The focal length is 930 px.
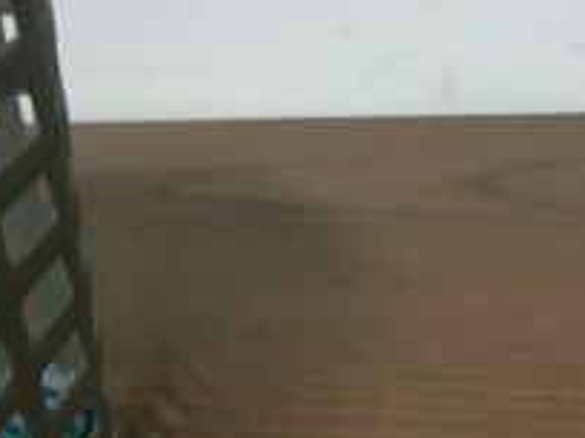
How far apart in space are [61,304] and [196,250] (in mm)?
239

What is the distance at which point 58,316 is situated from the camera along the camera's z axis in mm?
267

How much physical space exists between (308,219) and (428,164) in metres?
0.09

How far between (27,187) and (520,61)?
418mm

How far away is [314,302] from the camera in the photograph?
448 mm

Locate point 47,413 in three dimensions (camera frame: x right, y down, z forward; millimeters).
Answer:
(-64, 53, 264)

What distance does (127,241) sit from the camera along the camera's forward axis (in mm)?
531

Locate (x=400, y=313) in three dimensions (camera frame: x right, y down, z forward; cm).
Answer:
(5.0, 4.4, 42.9)

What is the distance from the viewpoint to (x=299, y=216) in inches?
20.70

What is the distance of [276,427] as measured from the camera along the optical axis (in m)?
0.37

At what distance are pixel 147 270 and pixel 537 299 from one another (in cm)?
20.2

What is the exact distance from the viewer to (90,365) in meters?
0.29

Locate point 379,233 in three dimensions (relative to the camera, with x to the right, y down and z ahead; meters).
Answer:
(0.048, 0.008, 0.497)

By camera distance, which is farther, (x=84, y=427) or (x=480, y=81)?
(x=480, y=81)

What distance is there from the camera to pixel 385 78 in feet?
2.04

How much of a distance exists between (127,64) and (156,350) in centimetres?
28.6

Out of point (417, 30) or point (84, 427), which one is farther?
point (417, 30)

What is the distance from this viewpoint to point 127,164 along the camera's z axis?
62.1 cm

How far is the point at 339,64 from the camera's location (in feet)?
2.05

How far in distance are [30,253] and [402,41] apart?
0.40 metres
